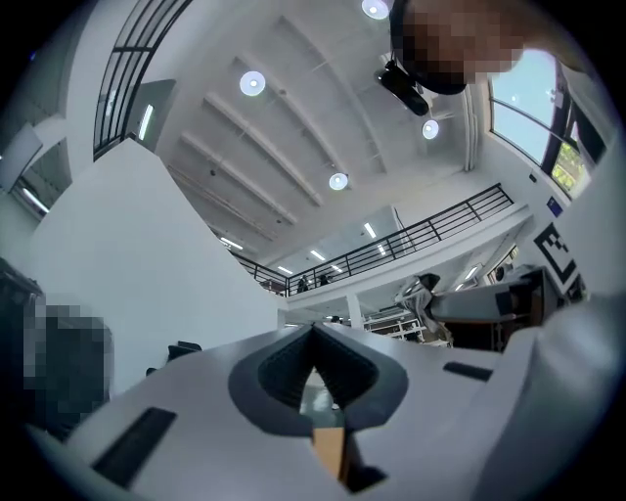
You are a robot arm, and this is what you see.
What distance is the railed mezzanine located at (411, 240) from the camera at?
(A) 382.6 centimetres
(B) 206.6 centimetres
A
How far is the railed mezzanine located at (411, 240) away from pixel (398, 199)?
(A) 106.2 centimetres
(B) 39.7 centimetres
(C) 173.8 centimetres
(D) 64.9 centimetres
C
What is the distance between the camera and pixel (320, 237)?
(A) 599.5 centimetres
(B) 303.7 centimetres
A
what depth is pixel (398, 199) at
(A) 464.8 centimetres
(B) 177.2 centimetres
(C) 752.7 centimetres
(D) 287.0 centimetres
A
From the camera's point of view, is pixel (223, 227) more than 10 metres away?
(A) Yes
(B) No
B
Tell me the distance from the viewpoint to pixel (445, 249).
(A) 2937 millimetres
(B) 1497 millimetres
A
